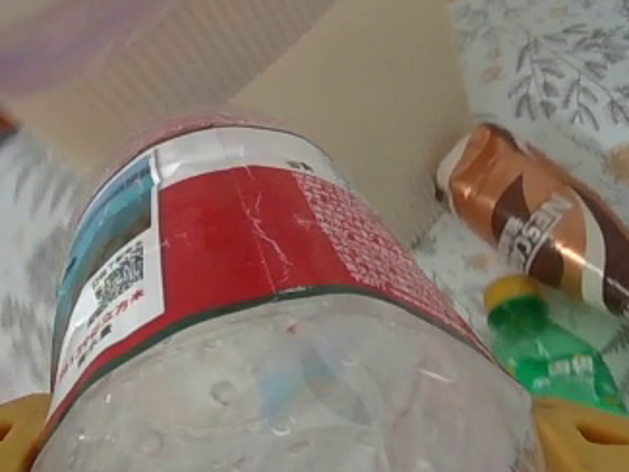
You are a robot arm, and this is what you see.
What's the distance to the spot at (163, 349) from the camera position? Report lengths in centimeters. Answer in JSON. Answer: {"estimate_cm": 7.5}
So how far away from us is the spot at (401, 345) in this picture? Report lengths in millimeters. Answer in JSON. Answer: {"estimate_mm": 75}
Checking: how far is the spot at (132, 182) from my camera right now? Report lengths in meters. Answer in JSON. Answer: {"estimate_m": 0.111}
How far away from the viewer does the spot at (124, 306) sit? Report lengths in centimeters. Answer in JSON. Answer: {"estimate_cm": 8.4}
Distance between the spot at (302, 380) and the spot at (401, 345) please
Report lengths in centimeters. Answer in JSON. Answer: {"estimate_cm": 1.1}
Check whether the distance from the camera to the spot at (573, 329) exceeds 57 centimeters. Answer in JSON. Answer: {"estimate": false}
